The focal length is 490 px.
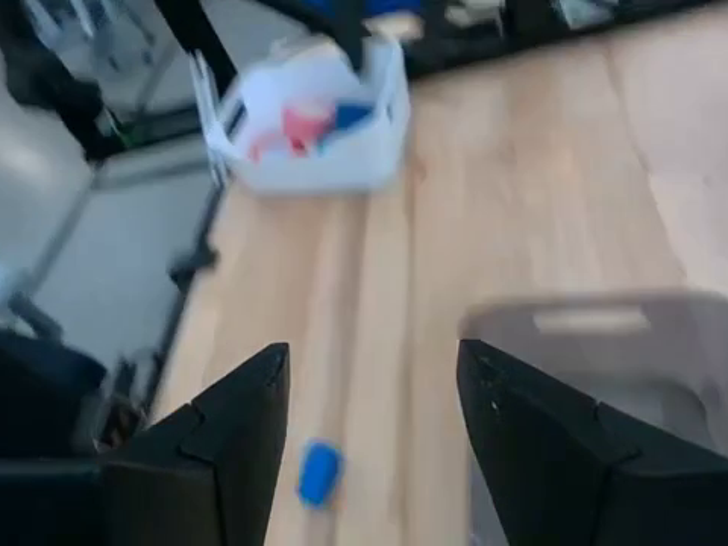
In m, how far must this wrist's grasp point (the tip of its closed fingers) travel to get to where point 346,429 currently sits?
0.27

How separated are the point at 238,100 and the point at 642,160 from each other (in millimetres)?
410

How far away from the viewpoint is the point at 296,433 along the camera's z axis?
370mm

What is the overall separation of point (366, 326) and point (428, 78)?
33.3cm

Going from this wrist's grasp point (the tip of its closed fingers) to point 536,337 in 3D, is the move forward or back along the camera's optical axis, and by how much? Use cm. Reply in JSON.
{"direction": "forward", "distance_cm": 19.7}

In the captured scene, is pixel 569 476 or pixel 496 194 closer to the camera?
pixel 569 476

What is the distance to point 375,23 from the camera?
695 millimetres

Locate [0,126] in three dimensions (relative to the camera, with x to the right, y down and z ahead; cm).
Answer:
(-261.8, -105.6, 331.0)

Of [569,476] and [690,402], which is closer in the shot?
[569,476]

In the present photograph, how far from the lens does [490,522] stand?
0.978 ft

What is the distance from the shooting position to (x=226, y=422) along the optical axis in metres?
0.07

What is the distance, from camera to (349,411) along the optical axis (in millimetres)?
367

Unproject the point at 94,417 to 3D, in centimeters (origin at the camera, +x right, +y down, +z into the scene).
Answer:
(-21.3, 11.4, 36.8)

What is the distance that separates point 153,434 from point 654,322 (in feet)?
0.94

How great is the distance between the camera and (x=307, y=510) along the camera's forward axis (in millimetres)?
333

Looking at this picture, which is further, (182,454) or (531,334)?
(531,334)

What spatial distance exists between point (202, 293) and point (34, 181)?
285.2cm

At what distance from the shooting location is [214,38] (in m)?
0.56

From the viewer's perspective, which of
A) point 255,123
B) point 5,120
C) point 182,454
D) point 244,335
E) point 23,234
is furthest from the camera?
point 5,120

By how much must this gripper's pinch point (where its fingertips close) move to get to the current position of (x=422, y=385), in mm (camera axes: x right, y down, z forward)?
(40, 63, 253)

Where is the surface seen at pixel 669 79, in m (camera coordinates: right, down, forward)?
(0.276, -0.176, 0.466)

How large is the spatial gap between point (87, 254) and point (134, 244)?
0.870ft

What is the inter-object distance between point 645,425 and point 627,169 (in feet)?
1.34

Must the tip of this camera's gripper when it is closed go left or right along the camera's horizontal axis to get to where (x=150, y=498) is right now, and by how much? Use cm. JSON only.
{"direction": "left", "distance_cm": 2.0}

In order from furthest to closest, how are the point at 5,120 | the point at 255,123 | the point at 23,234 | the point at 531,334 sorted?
the point at 5,120
the point at 23,234
the point at 255,123
the point at 531,334

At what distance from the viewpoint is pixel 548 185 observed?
43.7cm

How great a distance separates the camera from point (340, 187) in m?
0.51
